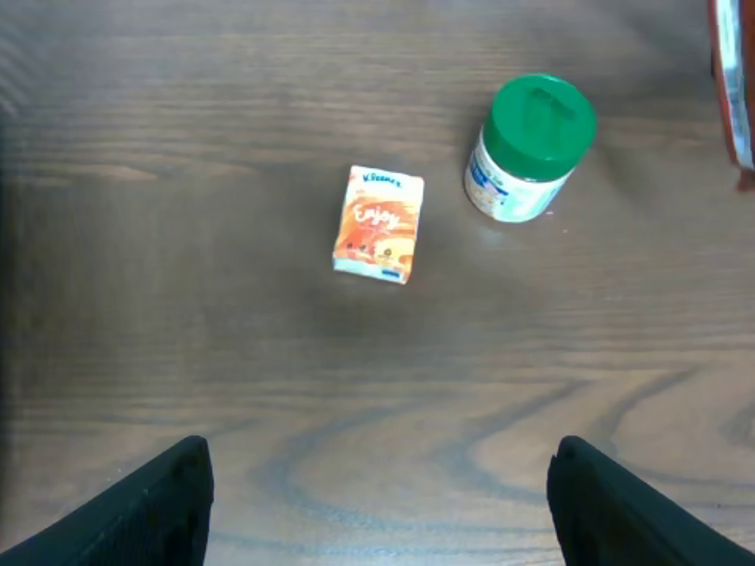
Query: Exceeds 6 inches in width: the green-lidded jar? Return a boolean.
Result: false
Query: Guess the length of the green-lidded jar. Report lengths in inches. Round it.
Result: 4
